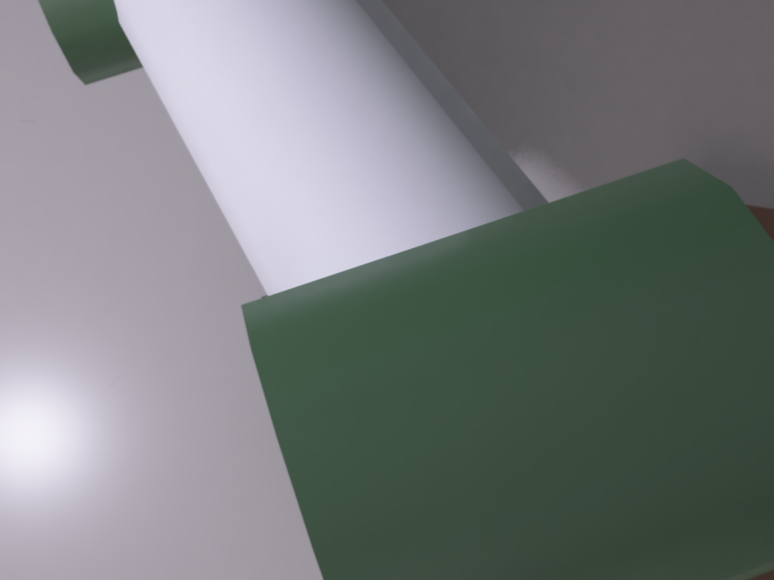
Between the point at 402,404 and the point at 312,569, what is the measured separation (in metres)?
0.297

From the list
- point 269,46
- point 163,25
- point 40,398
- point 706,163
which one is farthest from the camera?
point 706,163

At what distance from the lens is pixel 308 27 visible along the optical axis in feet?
0.789

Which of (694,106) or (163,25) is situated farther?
(694,106)

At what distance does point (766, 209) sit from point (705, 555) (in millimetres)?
320

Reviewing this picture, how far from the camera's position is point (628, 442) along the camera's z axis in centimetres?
16.9

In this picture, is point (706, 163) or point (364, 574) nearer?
point (364, 574)

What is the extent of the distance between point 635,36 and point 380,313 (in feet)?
1.221

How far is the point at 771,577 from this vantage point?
1.407ft

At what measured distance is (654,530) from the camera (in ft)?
0.566

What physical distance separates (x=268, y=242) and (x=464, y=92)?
0.293 metres

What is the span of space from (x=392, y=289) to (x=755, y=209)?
327 mm

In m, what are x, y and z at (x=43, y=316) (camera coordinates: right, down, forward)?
(-0.154, 0.012, 0.472)

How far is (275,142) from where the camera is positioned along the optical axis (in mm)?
228

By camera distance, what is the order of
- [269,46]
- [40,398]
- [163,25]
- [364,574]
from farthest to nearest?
[40,398]
[163,25]
[269,46]
[364,574]

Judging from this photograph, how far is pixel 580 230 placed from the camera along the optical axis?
7.36 inches

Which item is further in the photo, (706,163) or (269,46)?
(706,163)

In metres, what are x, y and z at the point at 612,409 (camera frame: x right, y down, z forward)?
(0.036, 0.019, 0.170)

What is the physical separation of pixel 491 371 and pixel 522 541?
0.091 ft

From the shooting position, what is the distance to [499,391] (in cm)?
17.0

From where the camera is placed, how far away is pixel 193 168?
1.608 feet

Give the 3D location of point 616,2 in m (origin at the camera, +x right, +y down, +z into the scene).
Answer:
(0.112, -0.140, 0.513)

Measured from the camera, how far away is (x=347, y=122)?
0.222m
